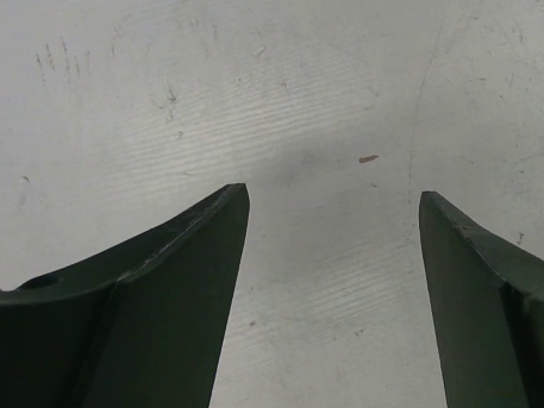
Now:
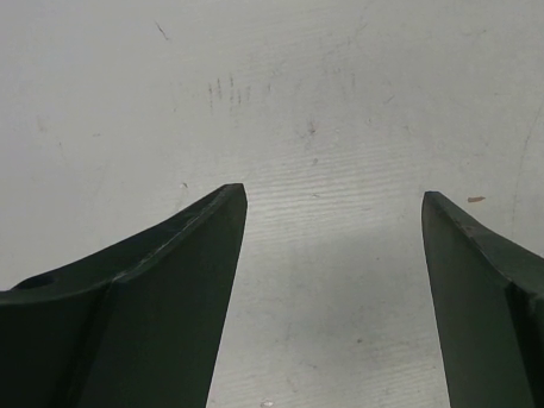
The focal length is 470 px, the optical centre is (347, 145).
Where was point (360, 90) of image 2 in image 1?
[224, 45]
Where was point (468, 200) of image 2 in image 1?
[359, 161]
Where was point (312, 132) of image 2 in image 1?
[172, 100]
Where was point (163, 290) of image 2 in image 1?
on the gripper
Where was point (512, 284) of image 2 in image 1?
on the gripper
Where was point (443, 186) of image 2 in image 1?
[330, 147]
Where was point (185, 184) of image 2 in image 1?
[26, 178]
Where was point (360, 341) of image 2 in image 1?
[253, 325]
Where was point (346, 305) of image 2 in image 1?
[234, 289]
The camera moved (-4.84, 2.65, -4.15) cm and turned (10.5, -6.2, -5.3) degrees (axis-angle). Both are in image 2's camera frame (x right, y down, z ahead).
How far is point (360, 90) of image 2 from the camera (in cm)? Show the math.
Match in image 1: (224, 45)
Lens distortion: small
Without the rotation = (224, 45) rotated by (-10.5, 6.2, 5.3) degrees = (285, 126)
Disparity in x = 285 − 360 = -75 px
Pixels from centre = 285 − 347 = -62 px
Depth = (focal length × move right − pixels from centre × move ahead) ÷ disparity = (470 × (-4.84) − (-62) × (-4.15)) ÷ (-75) = (-2274.8 − 257.3) ÷ (-75) = -2532.1 ÷ (-75) = 33.8 cm
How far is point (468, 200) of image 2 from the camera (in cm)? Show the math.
Match in image 1: (359, 161)
Lens distortion: small
Without the rotation = (359, 161) rotated by (-10.5, 6.2, 5.3) degrees = (406, 253)
Disparity in x = 406 − 468 = -62 px
Pixels from centre = 406 − 347 = 59 px
Depth = (focal length × move right − pixels from centre × move ahead) ÷ disparity = (470 × (-4.84) − 59 × (-4.15)) ÷ (-62) = (-2274.8 − (-244.85)) ÷ (-62) = -2029.95 ÷ (-62) = 32.7 cm
